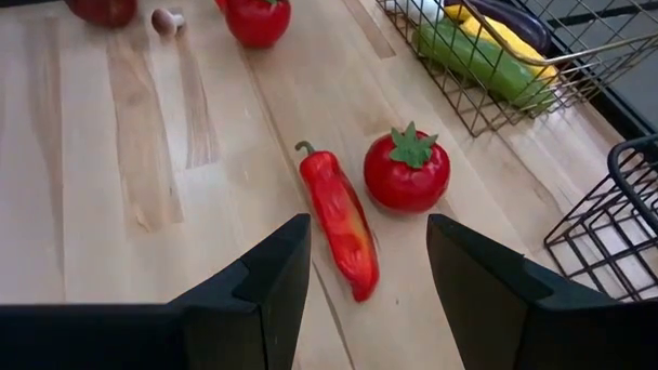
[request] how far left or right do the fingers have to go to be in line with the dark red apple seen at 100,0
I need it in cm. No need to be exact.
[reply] Seen from the wrist camera, the dark red apple seen at 100,0 is offset from the fingertips by 26 centimeters to the left.
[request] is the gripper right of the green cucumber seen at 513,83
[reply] no
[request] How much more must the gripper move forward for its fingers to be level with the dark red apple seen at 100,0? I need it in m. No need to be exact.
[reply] The approach-axis offset between the TCP and the dark red apple seen at 100,0 is 0.30 meters.
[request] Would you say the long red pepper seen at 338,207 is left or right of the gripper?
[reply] To bring the tool in line with the long red pepper seen at 338,207, nudge it left.
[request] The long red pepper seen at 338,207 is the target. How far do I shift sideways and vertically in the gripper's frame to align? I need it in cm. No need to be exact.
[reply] The in-plane displacement from the gripper axis to the long red pepper seen at 338,207 amounts to 1 centimeter to the left and 6 centimeters down.
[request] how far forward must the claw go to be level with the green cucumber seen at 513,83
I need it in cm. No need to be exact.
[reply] The along-axis distance from the fingertips to the green cucumber seen at 513,83 works out to 27 centimeters.
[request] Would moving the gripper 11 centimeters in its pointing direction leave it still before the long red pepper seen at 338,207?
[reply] yes
